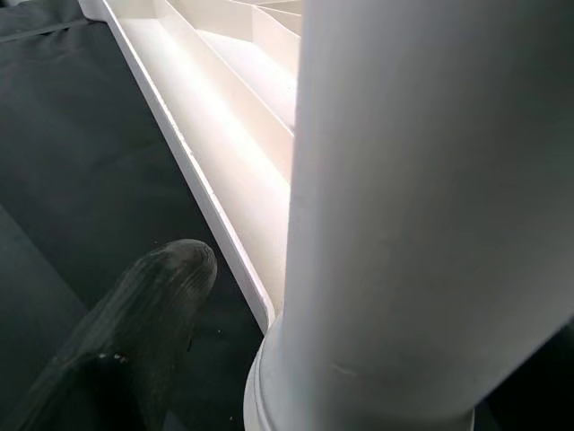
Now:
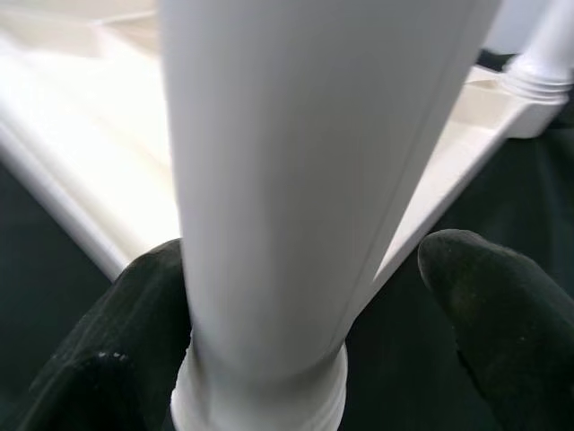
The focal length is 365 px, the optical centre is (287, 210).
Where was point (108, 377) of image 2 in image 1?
on the gripper
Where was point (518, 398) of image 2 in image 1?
out of view
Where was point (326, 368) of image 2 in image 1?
on the gripper
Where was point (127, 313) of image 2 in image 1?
on the gripper
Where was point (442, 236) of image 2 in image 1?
on the gripper
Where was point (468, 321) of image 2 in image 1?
on the gripper
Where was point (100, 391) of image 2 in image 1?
on the gripper
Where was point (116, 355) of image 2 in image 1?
on the gripper
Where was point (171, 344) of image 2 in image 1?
on the gripper
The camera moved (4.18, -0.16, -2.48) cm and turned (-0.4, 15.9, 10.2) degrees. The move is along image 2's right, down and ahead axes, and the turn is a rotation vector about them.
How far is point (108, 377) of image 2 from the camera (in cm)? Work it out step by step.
Same point in image 1: it moves with the camera, so can't triangulate
Depth by eye ≈ 5.5 cm
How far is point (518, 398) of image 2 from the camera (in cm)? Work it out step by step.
Same point in image 1: out of view, so can't triangulate
Depth by eye ≈ 6.2 cm
